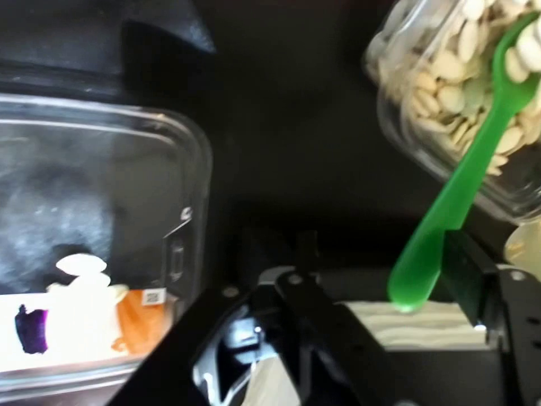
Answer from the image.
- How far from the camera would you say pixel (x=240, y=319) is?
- approximately 10.8 cm
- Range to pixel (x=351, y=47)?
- approximately 20.9 cm
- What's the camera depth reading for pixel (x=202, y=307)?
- approximately 11.1 cm
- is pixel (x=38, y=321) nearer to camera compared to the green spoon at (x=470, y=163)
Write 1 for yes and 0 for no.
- 0
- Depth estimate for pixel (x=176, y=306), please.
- approximately 25.7 cm
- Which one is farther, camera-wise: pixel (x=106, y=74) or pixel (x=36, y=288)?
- pixel (x=36, y=288)
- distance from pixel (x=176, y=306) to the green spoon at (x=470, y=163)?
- approximately 18.6 cm
